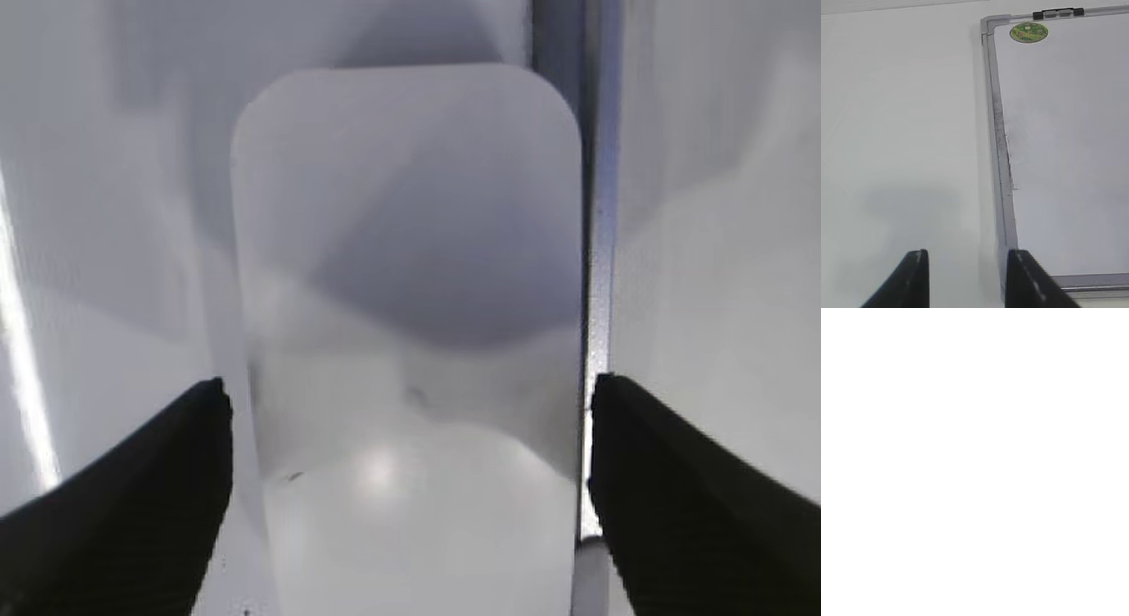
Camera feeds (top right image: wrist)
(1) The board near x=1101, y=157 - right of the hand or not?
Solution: yes
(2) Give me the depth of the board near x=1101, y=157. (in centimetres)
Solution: around 41.9 cm
